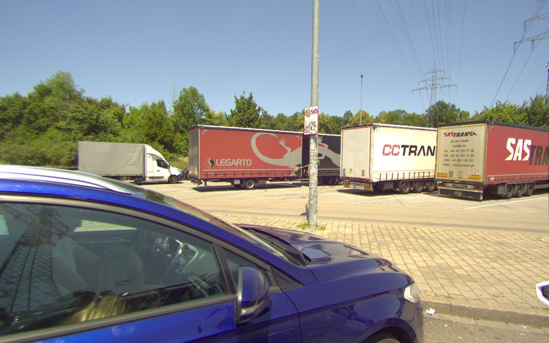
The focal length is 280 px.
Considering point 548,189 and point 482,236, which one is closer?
point 482,236

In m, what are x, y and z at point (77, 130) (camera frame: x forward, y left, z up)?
(35.46, 25.14, 5.19)

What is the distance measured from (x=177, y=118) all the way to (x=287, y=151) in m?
27.1

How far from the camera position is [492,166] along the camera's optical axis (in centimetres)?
1483

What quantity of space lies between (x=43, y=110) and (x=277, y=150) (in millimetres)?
42684

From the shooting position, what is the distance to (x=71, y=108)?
42.6 meters

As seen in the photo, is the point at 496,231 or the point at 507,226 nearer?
the point at 496,231

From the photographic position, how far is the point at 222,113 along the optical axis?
4605 centimetres

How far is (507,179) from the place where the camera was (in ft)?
51.5

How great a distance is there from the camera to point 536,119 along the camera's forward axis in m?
36.3

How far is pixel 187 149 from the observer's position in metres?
19.4

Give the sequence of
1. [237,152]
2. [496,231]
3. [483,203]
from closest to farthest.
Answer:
[496,231], [483,203], [237,152]

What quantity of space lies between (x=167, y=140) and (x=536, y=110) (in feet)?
156

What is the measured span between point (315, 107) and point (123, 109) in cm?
4739

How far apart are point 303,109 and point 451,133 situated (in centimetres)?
1272

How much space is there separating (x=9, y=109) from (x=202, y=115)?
25.0 meters

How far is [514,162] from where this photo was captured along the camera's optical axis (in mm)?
16043

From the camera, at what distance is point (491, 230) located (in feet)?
21.2

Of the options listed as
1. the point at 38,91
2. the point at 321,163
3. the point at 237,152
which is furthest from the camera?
the point at 38,91

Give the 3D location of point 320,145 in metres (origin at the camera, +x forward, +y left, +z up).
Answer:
(22.07, -3.44, 2.08)

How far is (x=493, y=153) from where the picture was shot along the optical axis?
1479 centimetres

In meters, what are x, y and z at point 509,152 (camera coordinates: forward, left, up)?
(15.72, -12.97, 1.14)

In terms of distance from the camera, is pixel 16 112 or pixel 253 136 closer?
pixel 253 136
